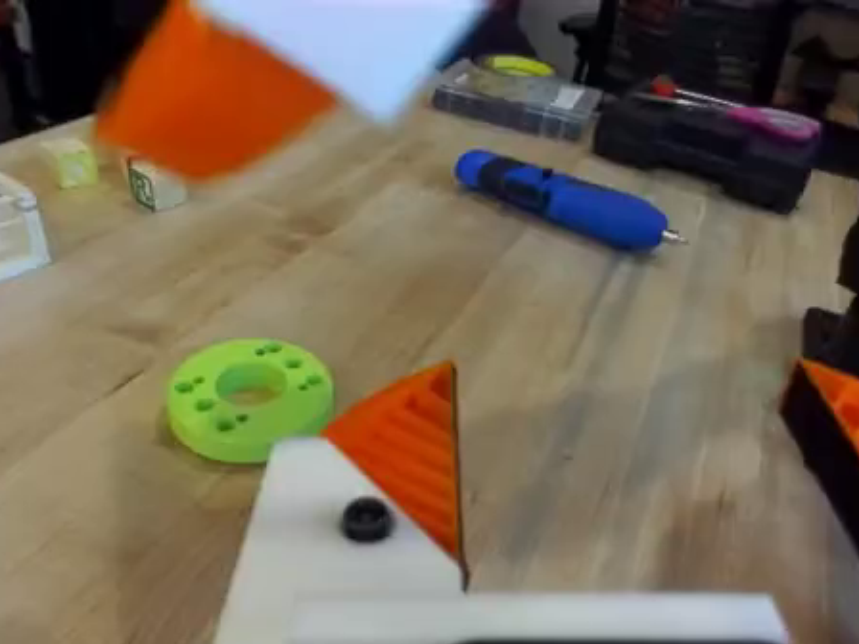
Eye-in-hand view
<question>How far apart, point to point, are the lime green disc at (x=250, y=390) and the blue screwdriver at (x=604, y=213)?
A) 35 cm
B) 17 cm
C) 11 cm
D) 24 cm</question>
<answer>A</answer>
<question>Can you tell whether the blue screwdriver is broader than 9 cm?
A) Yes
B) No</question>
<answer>B</answer>
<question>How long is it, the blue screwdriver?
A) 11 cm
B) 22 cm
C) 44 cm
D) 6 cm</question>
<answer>B</answer>
